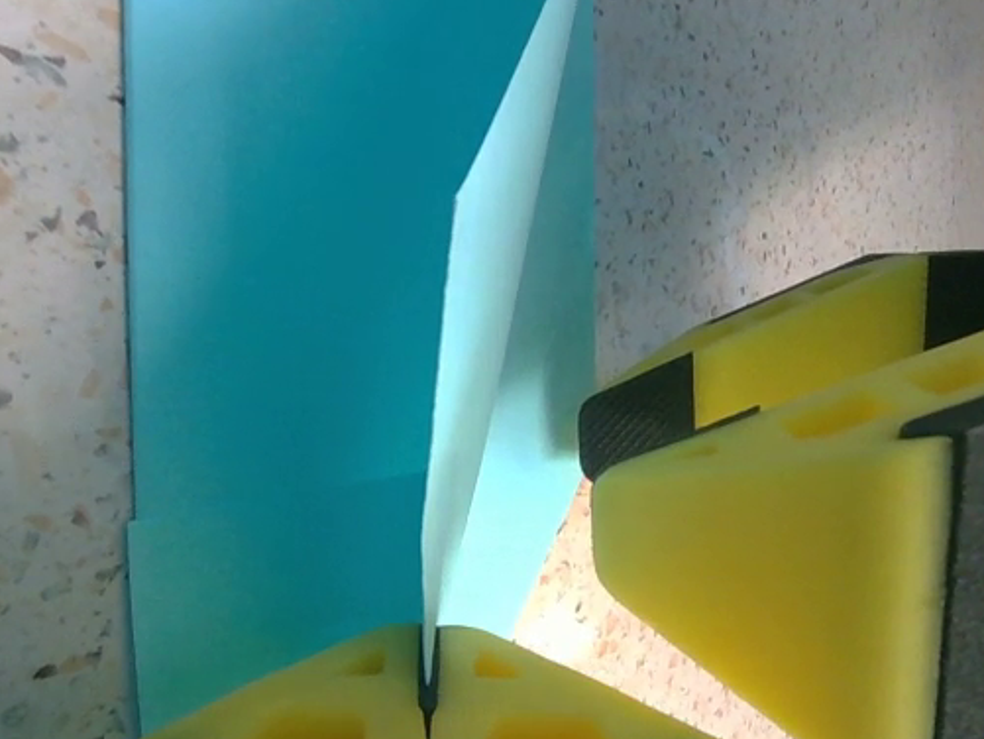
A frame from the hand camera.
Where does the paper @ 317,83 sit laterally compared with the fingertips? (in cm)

1.6 cm left

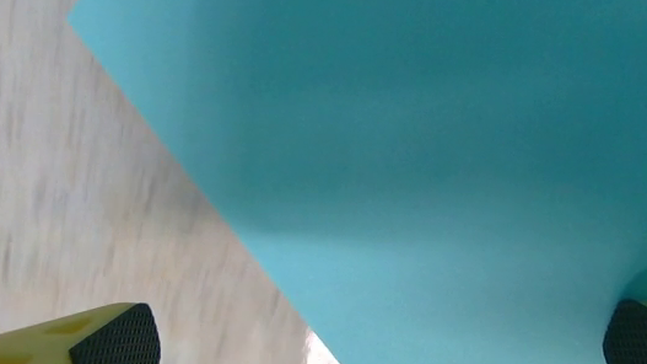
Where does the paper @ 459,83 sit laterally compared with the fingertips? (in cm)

1.4 cm right

